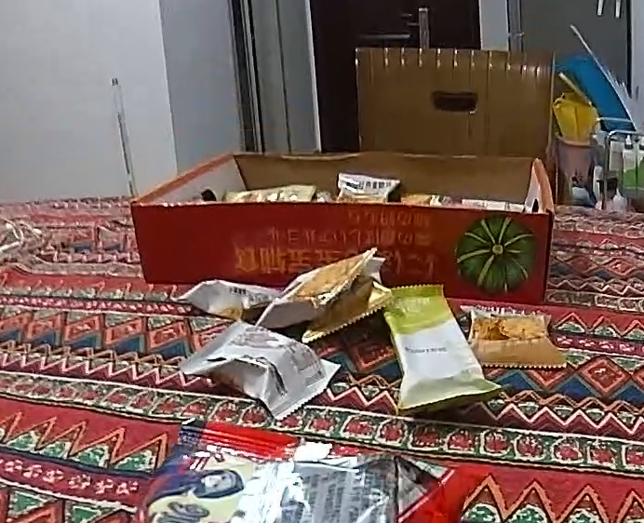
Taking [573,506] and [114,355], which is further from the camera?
[114,355]

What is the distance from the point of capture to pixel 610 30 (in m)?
2.837

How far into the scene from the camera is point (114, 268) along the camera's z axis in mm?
618

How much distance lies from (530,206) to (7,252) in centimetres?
53.4

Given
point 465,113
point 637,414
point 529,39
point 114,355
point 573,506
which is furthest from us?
point 529,39

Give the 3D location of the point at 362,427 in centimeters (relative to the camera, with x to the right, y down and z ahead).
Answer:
(2.1, 8.4, 34.5)

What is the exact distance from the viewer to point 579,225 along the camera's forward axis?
698 millimetres

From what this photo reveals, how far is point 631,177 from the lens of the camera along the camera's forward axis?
195.3 cm

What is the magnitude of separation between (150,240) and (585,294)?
0.350m

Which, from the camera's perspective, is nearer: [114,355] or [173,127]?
[114,355]

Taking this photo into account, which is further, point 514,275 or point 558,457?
point 514,275

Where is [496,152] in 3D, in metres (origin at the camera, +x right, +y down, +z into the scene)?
(0.340, -0.223, 1.323)

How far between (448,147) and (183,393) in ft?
3.489

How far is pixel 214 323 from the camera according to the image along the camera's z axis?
1.583 feet

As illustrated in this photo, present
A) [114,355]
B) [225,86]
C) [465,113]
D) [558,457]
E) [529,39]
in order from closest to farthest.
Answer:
1. [558,457]
2. [114,355]
3. [465,113]
4. [529,39]
5. [225,86]

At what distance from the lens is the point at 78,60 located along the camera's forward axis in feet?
9.777

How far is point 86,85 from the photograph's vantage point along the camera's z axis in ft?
9.895

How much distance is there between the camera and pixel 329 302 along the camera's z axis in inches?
16.72

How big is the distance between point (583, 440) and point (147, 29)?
2925mm

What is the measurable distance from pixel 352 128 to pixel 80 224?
4.367 metres

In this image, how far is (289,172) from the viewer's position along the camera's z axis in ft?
2.442

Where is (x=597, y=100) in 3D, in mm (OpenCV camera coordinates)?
(1087, -682, 2565)

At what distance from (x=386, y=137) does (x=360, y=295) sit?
3.252ft
